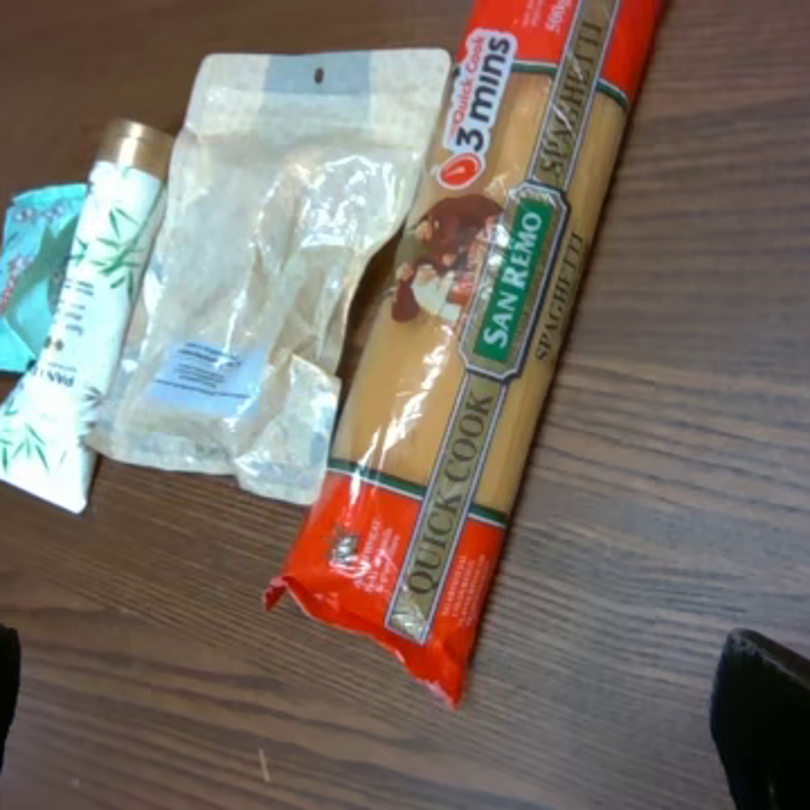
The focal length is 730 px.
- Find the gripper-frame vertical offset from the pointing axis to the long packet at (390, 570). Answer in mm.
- Down 99 millimeters
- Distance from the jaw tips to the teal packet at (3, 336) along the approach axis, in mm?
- 328 millimeters
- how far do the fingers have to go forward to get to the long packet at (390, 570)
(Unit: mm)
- 150 millimeters
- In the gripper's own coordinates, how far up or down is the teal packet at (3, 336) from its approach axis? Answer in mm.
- Down 70 millimeters
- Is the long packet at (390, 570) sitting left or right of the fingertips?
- Right
